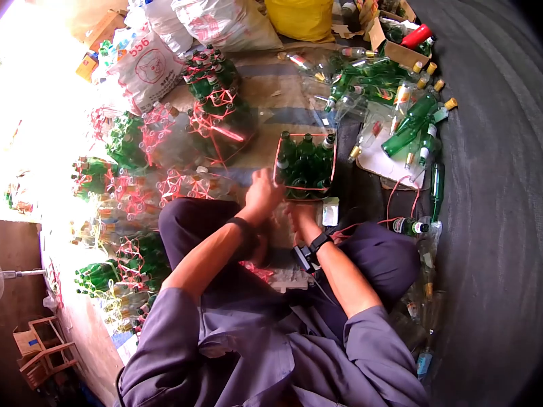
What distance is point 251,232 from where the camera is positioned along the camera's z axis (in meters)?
0.450

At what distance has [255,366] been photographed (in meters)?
0.226

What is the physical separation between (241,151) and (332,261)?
2.028ft

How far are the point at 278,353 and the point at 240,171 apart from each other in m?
0.715

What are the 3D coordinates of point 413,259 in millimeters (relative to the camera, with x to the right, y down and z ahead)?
(276, 108, 328)

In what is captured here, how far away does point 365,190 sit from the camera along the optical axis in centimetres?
80.3

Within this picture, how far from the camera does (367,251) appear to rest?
420 mm

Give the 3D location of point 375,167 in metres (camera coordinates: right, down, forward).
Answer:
(0.434, -0.151, 0.785)

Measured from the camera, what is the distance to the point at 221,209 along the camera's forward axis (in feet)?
1.574

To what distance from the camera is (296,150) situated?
26.95 inches

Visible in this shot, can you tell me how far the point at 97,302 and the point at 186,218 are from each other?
4.066ft

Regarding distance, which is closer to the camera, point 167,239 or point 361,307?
point 361,307

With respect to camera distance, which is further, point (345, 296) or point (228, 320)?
point (228, 320)

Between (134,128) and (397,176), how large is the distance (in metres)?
1.205

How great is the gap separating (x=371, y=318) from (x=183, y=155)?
846mm

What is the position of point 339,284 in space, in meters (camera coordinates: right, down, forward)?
(0.128, 0.151, 0.356)

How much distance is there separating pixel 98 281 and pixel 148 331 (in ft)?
2.823

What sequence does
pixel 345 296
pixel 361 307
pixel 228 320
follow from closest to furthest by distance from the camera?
pixel 361 307 → pixel 345 296 → pixel 228 320

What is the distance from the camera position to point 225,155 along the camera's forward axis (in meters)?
0.797

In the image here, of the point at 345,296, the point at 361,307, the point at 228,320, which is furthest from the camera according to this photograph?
the point at 228,320

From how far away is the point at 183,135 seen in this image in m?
0.769

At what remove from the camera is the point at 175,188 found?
624mm

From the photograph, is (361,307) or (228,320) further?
(228,320)
